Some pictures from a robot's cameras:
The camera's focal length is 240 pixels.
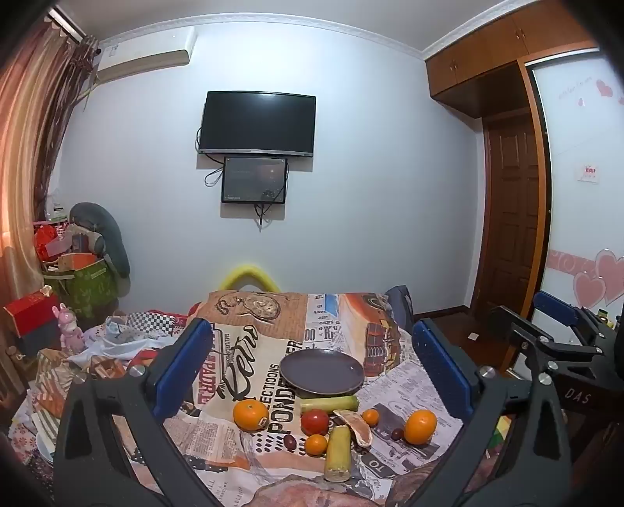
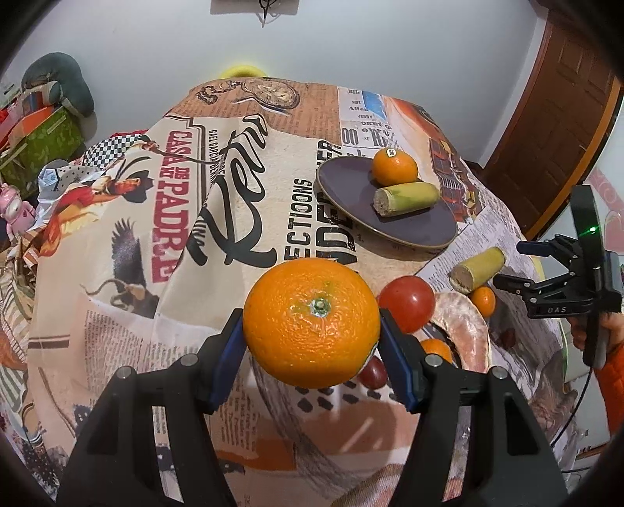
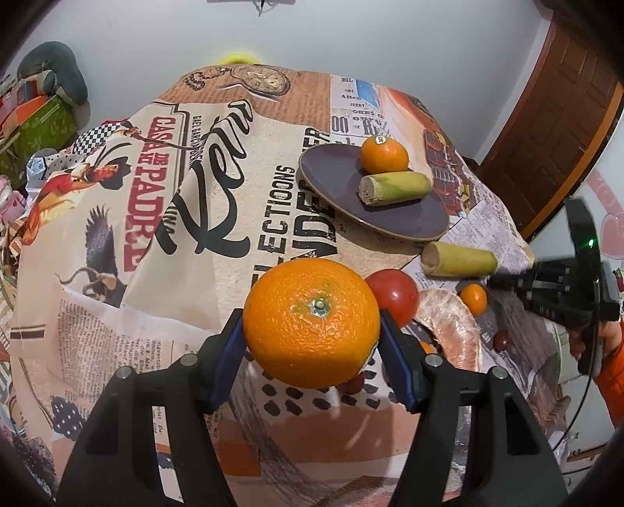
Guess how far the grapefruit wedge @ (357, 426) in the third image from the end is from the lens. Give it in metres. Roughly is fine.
About 0.3m.
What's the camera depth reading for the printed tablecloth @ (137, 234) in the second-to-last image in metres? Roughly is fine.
I'd say 0.2m.
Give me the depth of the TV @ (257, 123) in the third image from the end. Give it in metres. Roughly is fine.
About 1.3m.
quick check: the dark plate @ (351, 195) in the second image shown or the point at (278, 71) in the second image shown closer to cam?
The dark plate @ (351, 195) in the second image shown is nearer the lens.
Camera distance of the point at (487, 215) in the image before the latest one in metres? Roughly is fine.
Roughly 0.3m.
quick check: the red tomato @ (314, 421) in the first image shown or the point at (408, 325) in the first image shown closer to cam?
That's the red tomato @ (314, 421) in the first image shown.
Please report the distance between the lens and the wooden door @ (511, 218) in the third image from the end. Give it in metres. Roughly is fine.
1.5m.
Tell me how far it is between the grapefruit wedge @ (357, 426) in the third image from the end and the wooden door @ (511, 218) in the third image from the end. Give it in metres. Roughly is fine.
Best guess: 2.2m.
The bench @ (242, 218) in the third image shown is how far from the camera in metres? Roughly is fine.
Roughly 0.2m from the viewpoint.
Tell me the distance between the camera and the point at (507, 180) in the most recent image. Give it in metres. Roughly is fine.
Its depth is about 1.5m.
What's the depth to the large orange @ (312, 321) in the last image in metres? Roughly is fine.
The depth is 0.1m.
